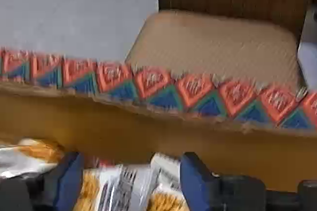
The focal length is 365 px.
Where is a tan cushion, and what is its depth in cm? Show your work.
Location: (215, 40)
Edges: (137, 35), (297, 59)
Apparent span = √((297 − 137)² + (59 − 35)²) = 162 px
Real span ≈ 36.8 cm
Depth = focal length × real span ÷ apparent span = 365 × 36.8 ÷ 162 = 82.9 cm
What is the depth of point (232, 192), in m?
0.087
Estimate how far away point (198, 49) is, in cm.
78.7
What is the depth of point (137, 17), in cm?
181.8
